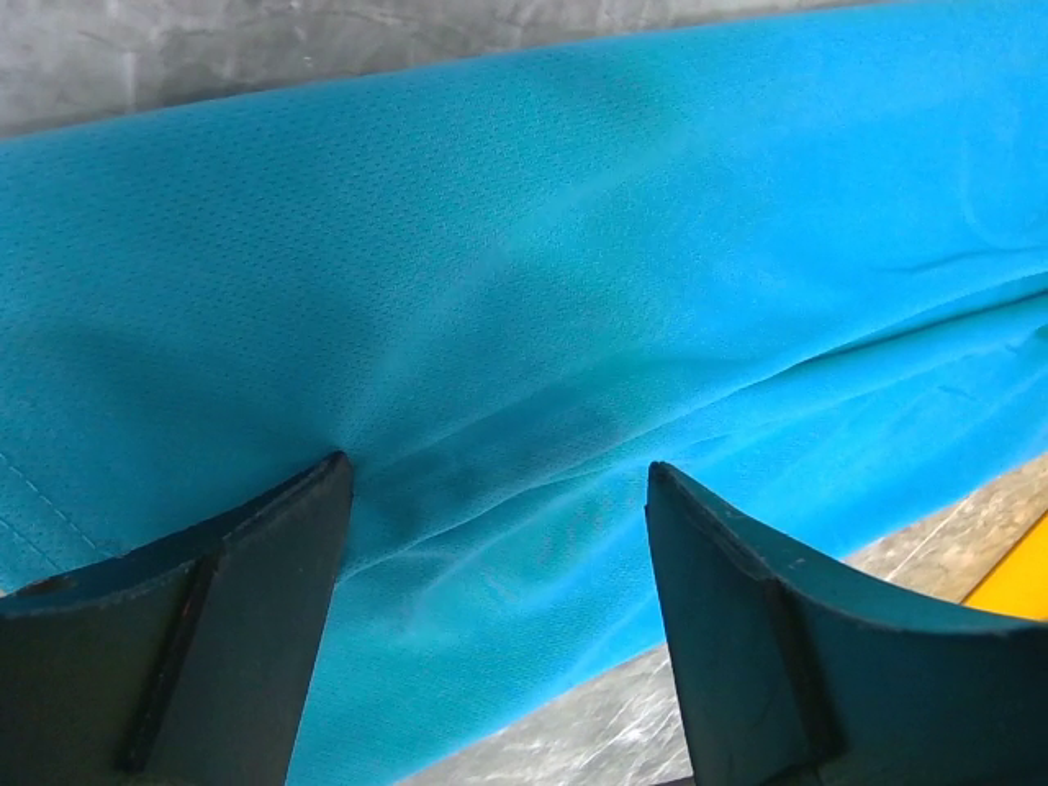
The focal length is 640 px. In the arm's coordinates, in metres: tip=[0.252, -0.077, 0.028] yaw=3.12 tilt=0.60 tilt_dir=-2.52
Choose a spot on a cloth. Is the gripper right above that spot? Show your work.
Cloth: pixel (740, 254)
Going straight down, the gripper lands at: (467, 437)
Offset right in the image ~ 0.081 m
Offset up in the image ~ 0.036 m
Image right, in the arm's axes = (cos(yaw), sin(yaw)) = (cos(3.12), sin(3.12)) = (-1.000, 0.022)
Image up, in the arm's axes = (-sin(yaw), cos(yaw)) = (-0.022, -1.000)
Move = offset right * image right + offset up * image up = 0.081 * (-1.000, 0.022) + 0.036 * (-0.022, -1.000) = (-0.082, -0.034) m
Goal = tip + move = (0.252, -0.077) + (-0.082, -0.034) = (0.170, -0.111) m
Distance to move = sqrt((-0.082)**2 + (-0.034)**2) = 0.089 m
Lined up (within 0.02 m)? 0.089 >= 0.02, so no
